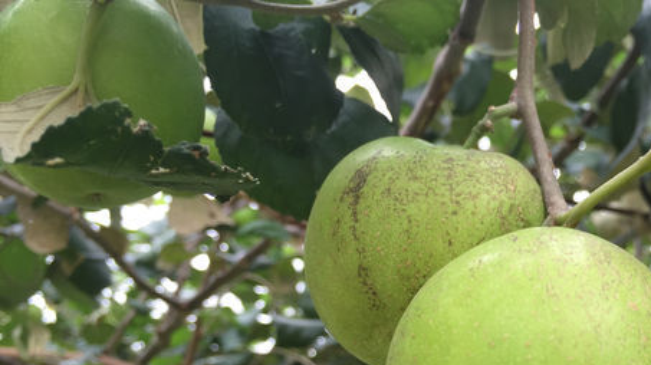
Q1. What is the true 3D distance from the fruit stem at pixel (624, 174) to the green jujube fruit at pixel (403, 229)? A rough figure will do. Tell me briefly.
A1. Around 49 millimeters.

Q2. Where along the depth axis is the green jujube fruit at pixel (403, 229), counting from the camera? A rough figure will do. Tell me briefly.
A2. It's 246 millimeters away.

